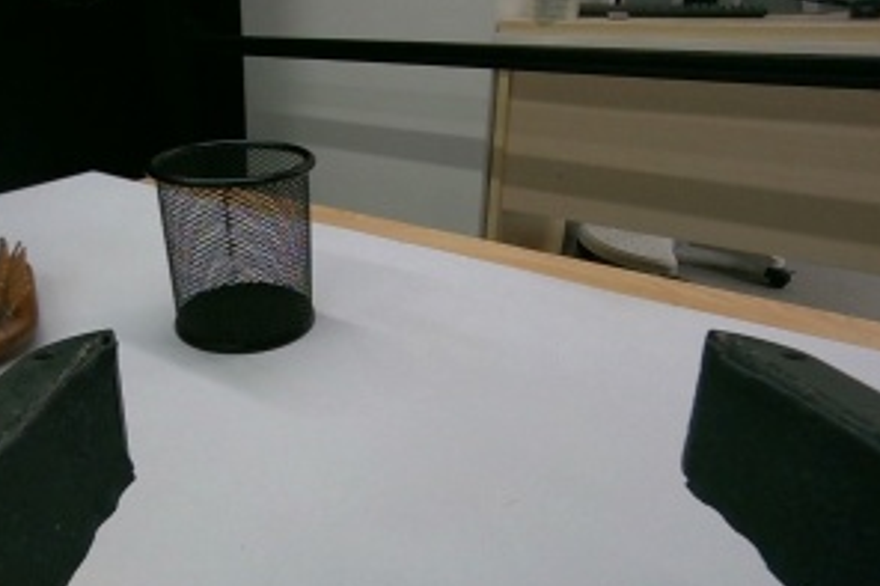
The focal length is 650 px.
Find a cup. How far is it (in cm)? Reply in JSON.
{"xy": [230, 182], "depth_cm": 30.8}
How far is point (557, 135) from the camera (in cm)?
143.3
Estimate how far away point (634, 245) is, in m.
1.897
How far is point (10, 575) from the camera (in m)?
0.067
